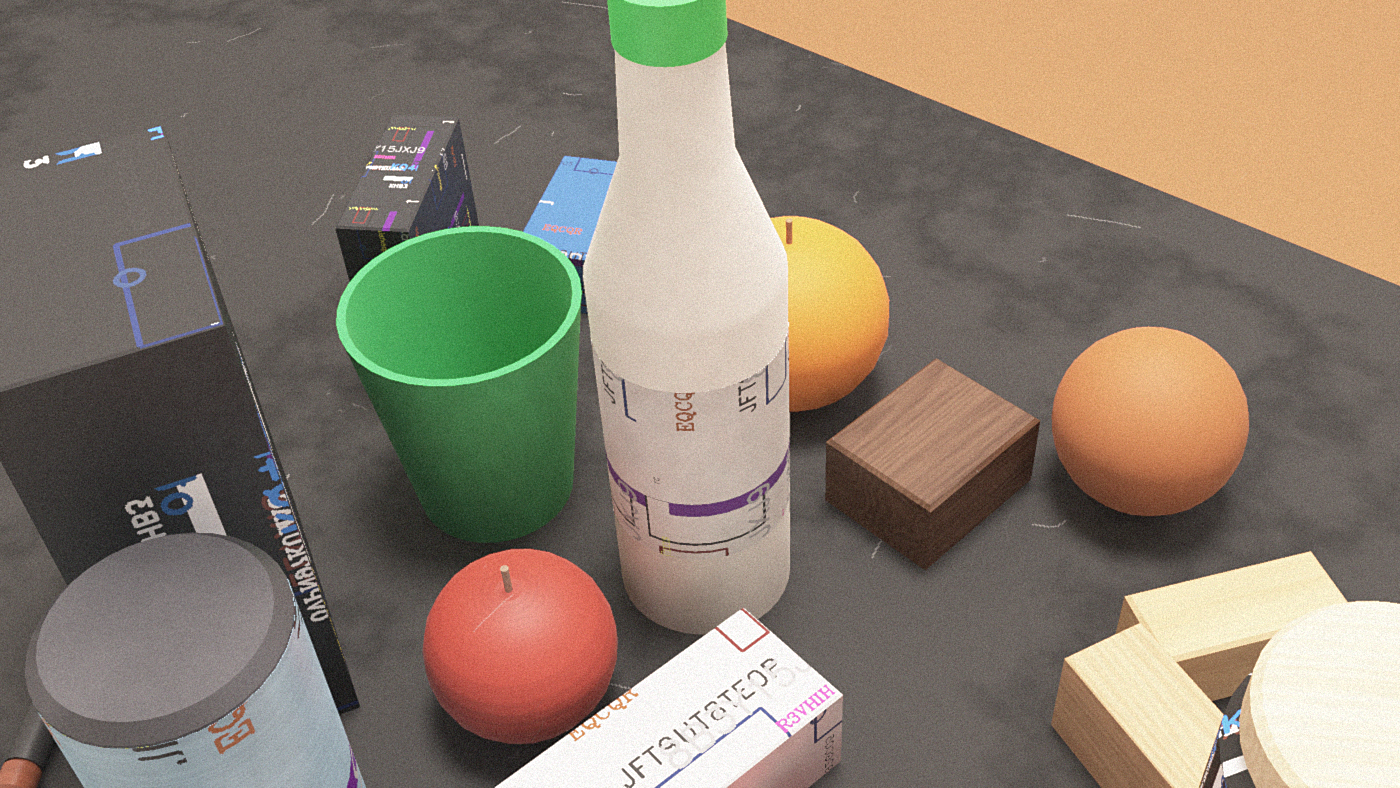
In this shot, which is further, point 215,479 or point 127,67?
point 127,67

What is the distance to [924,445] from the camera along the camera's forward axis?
52.7cm

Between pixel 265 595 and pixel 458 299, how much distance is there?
0.629 feet

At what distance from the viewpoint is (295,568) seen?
44.5cm

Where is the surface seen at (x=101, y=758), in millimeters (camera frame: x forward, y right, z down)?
(358, -143, 87)

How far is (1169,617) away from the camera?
0.472 meters

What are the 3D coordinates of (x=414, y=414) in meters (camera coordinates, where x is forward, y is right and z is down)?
(0.491, -0.094, 0.007)

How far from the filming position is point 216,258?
67.7cm

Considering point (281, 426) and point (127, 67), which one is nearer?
point (281, 426)

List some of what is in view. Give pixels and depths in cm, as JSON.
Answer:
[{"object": "cup", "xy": [463, 325], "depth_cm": 55.5}, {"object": "block", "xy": [930, 462], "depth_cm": 52.1}]

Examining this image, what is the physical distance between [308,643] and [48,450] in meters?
0.082

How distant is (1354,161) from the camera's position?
1864 millimetres

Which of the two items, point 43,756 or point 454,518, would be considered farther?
point 454,518

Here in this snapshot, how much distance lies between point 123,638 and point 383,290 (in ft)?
0.615

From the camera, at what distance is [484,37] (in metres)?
0.805

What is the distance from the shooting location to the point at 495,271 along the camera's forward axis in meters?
0.542

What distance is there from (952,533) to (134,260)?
285 millimetres

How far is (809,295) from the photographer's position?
541 millimetres
